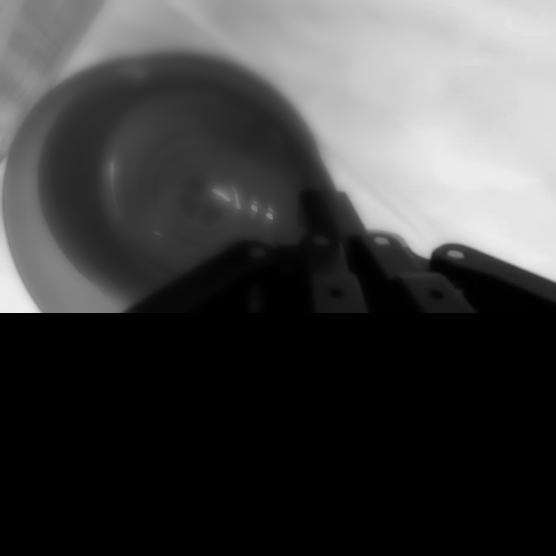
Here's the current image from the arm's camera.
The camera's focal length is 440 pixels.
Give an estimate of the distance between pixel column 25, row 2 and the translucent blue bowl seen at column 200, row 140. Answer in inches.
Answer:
4.5in
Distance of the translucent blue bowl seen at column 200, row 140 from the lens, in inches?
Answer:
8.0in
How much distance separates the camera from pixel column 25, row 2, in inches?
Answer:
8.5in
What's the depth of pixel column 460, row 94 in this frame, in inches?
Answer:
8.5in
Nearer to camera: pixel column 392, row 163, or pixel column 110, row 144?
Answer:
Pixel column 110, row 144
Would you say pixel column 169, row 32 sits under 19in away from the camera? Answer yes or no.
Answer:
Yes
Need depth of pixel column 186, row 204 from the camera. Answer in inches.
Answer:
8.4in
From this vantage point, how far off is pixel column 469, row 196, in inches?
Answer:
9.2in
